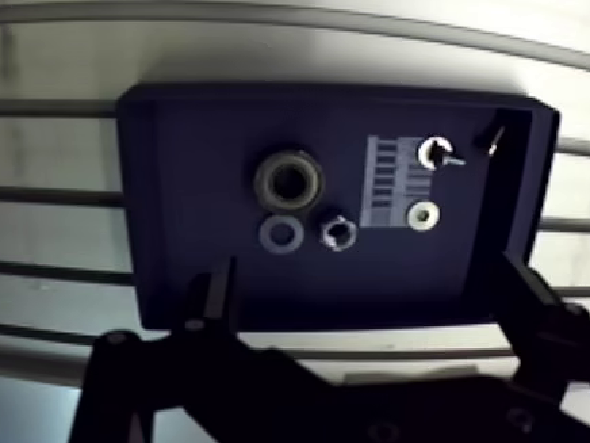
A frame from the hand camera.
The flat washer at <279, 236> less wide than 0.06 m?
yes
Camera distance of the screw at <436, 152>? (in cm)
25.2 cm
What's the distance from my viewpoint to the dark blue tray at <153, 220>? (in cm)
25.9 cm
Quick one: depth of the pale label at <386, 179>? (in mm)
261 mm
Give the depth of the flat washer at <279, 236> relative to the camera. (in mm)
273 mm
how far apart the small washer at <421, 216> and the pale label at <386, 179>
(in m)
0.030 m
